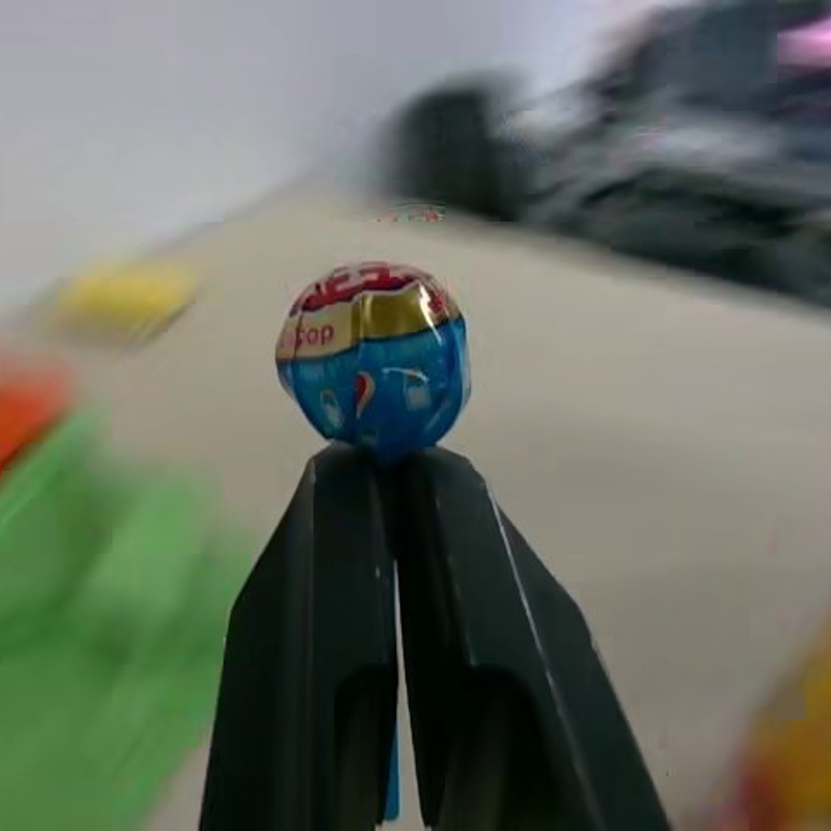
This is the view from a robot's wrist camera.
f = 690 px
<question>What's the minimum gripper opening that fits around the blue lollipop?</question>
<answer>~2.6 cm</answer>
